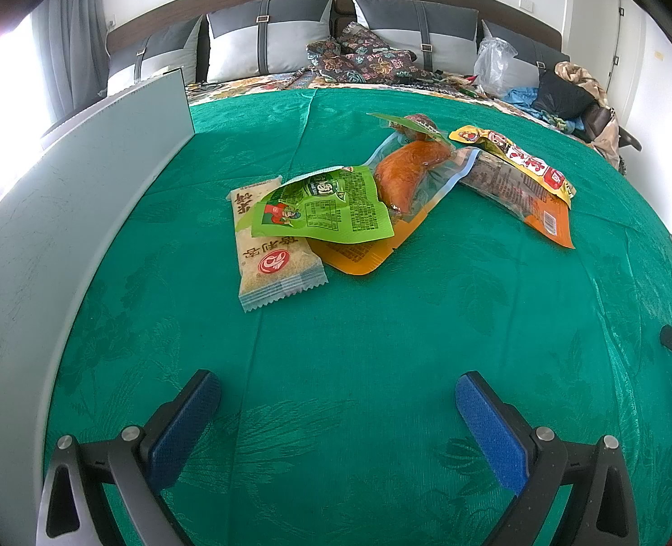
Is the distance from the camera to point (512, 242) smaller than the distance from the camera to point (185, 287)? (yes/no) No.
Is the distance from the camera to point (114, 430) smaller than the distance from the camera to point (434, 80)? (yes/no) Yes.
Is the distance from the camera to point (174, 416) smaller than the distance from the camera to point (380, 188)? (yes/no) Yes.
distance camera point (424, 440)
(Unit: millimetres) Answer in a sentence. Along the camera's viewing axis, point (424, 440) is 91 mm out.
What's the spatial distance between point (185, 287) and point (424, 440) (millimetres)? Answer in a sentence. Going straight from point (185, 287) to point (424, 440) covers 141 mm.
